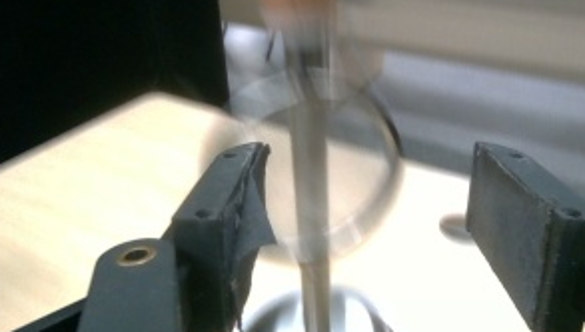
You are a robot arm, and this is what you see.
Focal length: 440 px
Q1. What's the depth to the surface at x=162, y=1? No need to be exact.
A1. 133 centimetres

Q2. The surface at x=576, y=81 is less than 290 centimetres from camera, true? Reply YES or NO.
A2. YES

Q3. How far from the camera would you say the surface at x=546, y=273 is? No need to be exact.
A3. 7 centimetres

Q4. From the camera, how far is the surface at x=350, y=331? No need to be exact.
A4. 34 centimetres

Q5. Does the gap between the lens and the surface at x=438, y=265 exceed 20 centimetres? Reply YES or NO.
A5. YES

